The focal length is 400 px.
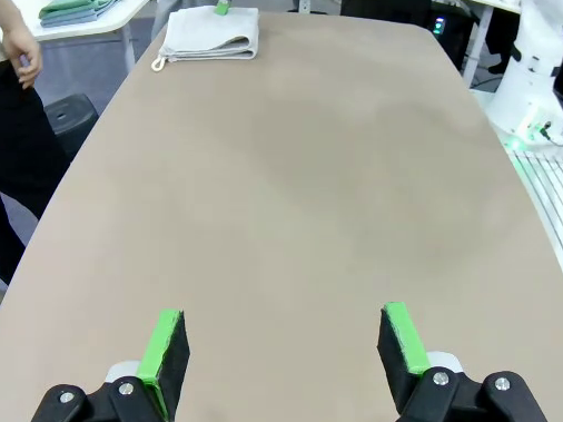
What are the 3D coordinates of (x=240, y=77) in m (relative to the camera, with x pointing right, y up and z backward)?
(-0.065, 0.215, -0.625)

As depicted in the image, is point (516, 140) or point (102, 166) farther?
point (516, 140)

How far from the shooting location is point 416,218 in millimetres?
429

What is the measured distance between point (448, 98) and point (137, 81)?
519mm

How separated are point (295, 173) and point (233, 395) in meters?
0.266

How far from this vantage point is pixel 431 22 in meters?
2.387

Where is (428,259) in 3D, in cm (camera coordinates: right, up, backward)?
(15.0, -5.0, -39.1)

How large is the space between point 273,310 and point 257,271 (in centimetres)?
4.4

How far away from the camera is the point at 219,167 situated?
47.2cm

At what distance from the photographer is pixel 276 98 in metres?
0.585

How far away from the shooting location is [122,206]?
1.389 feet

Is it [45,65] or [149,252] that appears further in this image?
[45,65]

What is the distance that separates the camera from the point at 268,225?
16.28 inches

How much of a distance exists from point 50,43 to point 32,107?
9.444 ft

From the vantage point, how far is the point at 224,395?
0.291 m

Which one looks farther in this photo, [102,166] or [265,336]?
[102,166]

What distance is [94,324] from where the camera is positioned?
12.78 inches
